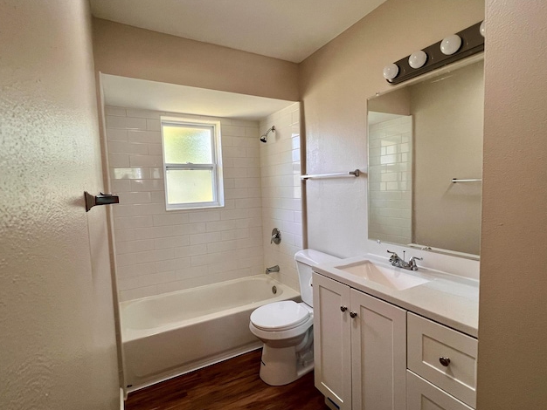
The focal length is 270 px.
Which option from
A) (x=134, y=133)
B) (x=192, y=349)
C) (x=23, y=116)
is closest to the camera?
(x=23, y=116)

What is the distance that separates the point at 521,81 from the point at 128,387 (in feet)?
8.57

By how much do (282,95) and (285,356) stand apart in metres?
2.15

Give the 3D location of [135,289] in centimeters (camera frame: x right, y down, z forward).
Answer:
(-134, 82, 260)

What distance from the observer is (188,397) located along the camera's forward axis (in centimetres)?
186

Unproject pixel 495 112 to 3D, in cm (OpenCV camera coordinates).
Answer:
(50, -21, 62)

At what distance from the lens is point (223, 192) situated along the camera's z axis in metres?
2.98

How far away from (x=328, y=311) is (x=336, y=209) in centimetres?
85

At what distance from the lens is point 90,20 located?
1.61 metres

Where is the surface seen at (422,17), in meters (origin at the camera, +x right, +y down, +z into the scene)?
(0.82, -1.03, 1.50)

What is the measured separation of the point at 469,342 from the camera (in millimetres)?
949

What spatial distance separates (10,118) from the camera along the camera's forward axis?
31 cm

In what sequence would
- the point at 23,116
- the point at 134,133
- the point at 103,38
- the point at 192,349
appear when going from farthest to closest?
the point at 134,133 → the point at 192,349 → the point at 103,38 → the point at 23,116

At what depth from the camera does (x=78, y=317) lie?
609 mm

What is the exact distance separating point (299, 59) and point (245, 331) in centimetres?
246

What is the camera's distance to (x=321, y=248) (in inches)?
92.9

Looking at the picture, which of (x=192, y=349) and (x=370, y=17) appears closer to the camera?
(x=370, y=17)

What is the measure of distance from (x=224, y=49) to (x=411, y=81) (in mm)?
1431

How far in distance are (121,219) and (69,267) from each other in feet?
7.12

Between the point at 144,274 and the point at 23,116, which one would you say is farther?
the point at 144,274

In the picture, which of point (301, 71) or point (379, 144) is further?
point (301, 71)

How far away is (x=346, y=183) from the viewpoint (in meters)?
2.06

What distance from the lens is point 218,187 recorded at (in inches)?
120
